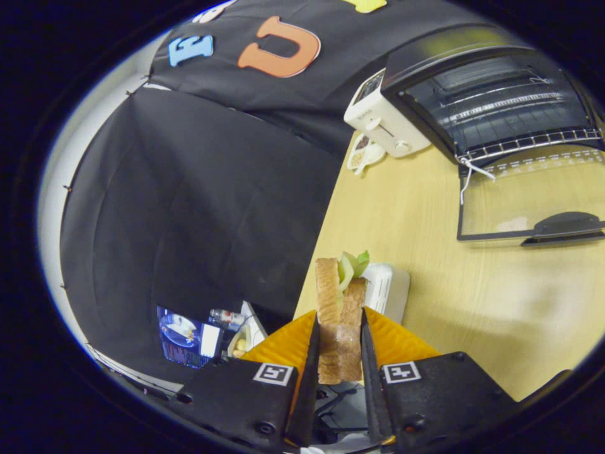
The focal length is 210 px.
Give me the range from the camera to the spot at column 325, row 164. About 81.5 cm.
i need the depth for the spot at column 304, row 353 About 8.7 cm.
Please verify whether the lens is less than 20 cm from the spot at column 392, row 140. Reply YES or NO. NO.
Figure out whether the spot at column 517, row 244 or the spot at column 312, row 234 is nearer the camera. The spot at column 517, row 244.
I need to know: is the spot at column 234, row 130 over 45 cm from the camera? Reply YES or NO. YES.
